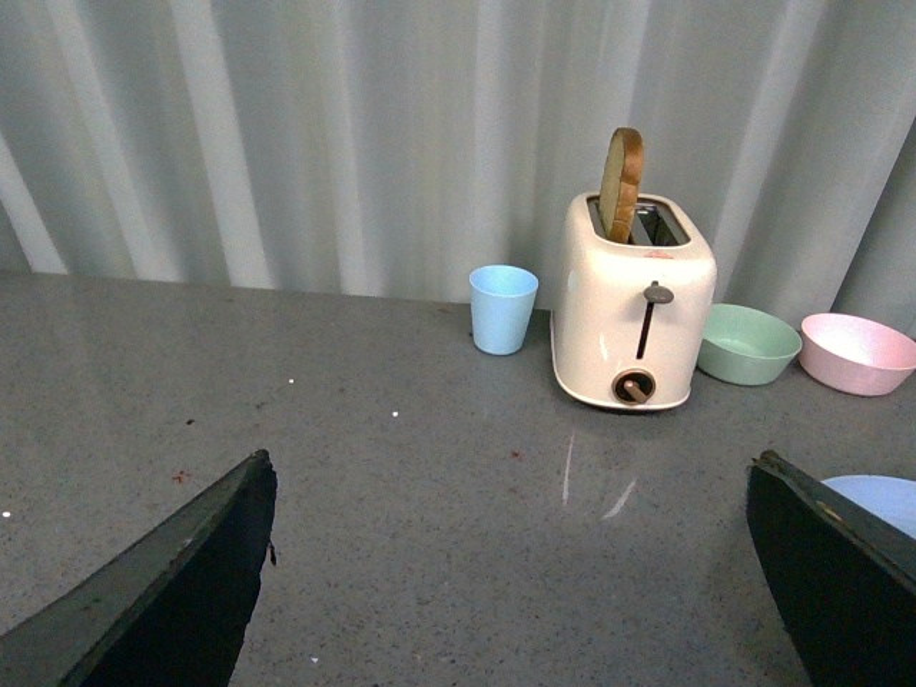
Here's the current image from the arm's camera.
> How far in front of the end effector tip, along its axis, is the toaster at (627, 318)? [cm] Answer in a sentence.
For the fingertips to be even with the toaster at (627, 318), the arm must advance 37.5 cm.
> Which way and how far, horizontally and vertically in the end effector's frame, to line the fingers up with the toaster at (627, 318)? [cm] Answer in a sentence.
To line the gripper up with the toaster at (627, 318) in its own frame, it should move 14.2 cm right and 15.8 cm down.
